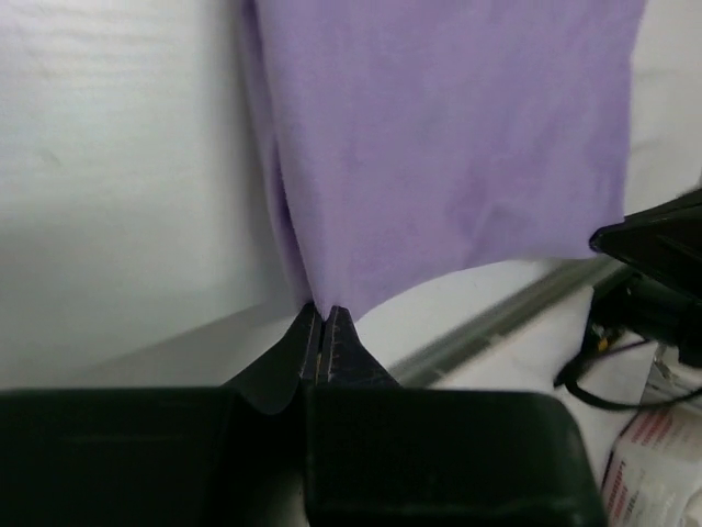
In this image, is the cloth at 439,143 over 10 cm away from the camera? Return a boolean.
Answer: true
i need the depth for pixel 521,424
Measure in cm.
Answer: ~3.2 cm
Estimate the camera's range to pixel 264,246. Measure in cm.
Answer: ~16.3 cm
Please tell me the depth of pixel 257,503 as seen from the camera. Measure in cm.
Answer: ~5.3 cm
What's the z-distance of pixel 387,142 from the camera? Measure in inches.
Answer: ~7.3 in
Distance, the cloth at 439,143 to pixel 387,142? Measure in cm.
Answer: ~3.4 cm
